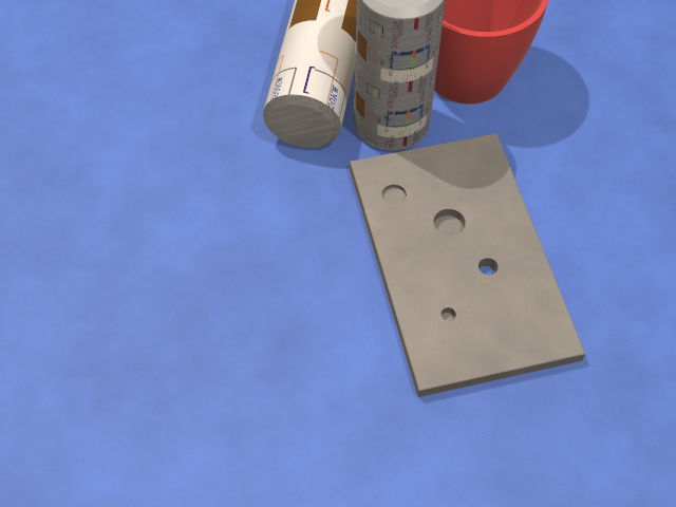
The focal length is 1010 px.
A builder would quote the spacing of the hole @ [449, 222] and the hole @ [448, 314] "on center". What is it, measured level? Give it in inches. 2.7
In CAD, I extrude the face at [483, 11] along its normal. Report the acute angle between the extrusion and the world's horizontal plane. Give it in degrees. 13
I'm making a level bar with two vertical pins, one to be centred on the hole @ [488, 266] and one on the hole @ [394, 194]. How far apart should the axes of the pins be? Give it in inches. 3.1
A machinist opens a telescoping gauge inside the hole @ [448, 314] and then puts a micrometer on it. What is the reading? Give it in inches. 0.4
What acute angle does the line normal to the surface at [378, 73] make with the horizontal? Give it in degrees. 0
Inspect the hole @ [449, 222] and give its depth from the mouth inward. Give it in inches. 0.3
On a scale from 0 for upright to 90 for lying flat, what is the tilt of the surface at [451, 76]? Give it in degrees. 12
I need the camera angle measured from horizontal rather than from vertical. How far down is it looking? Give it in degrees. 59
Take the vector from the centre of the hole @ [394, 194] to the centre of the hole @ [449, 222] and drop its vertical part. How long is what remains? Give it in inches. 1.6
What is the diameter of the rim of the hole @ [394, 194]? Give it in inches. 0.6
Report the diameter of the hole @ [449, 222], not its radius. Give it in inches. 0.8
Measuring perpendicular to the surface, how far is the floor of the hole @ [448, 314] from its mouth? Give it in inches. 0.3
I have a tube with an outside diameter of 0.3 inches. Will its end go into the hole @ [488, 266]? Yes
